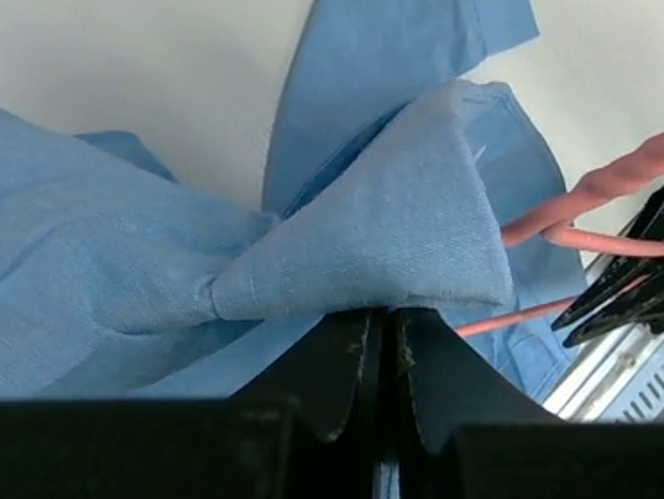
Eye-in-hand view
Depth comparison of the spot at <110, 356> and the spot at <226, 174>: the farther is the spot at <226, 174>.
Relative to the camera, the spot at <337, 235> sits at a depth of 12.9 centimeters.
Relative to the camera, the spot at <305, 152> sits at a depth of 49.1 centimeters.
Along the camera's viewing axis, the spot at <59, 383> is 25.5 centimeters out.
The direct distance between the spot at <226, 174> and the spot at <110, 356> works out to 24.4 centimeters.
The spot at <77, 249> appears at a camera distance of 25.4 centimeters.
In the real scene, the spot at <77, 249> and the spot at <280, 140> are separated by 25.1 centimeters, point to point.
